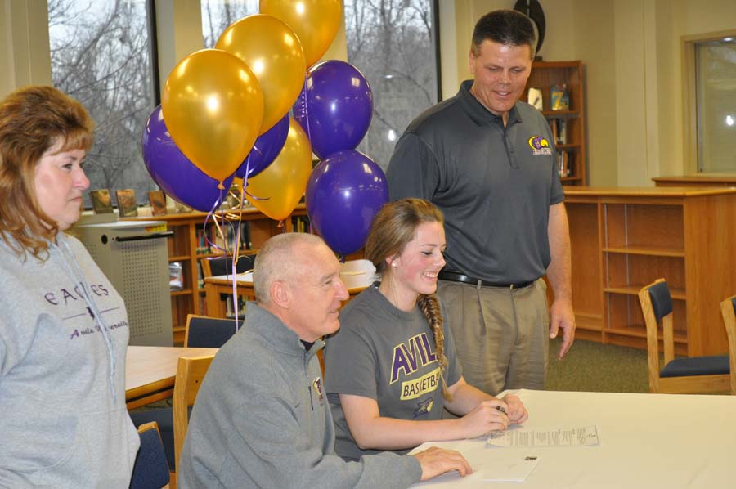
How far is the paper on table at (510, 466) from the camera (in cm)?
200.8
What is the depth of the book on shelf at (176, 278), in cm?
828.9
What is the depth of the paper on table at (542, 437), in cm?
222.7
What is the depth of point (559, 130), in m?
10.766
